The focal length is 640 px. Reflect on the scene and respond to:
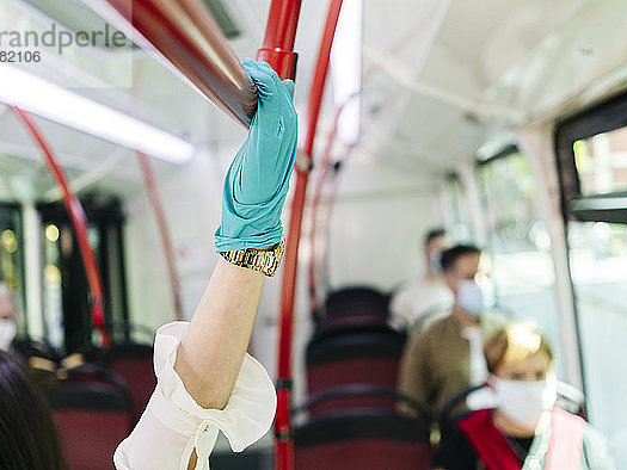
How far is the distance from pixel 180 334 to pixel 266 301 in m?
5.25

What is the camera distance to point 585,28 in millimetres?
1611

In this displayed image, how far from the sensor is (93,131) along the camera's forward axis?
282 centimetres

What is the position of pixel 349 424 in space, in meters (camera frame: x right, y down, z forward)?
(0.14, 0.73, 2.47)

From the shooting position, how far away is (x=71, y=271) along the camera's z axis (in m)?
4.18

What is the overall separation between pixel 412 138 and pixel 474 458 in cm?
290

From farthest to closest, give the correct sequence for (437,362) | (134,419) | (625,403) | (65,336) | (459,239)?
(459,239)
(65,336)
(437,362)
(625,403)
(134,419)

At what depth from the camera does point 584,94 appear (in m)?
2.08

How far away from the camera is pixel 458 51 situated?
205 centimetres

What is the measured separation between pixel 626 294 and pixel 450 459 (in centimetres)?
89

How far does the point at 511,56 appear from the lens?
6.46ft

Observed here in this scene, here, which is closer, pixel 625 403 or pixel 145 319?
pixel 625 403

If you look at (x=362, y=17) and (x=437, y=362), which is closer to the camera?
(x=362, y=17)

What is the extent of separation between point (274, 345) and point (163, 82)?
3936 mm

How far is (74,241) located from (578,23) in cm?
353

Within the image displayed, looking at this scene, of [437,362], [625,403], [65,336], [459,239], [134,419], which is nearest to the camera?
[134,419]

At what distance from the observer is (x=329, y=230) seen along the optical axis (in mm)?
7868

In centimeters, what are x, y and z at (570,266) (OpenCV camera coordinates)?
(111, 14, 276)

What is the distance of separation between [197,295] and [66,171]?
84.9 inches

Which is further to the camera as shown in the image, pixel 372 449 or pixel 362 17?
pixel 372 449

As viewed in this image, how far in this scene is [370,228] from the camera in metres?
7.81

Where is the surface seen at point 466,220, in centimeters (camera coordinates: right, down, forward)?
(162, -16, 678)

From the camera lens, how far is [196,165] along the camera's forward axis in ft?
11.0
